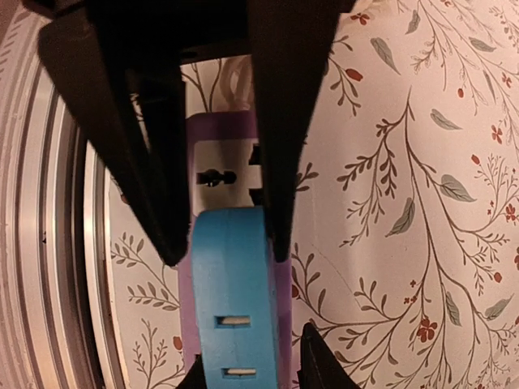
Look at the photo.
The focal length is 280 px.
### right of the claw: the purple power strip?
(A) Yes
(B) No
(B)

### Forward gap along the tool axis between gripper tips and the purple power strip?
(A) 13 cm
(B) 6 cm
(B)

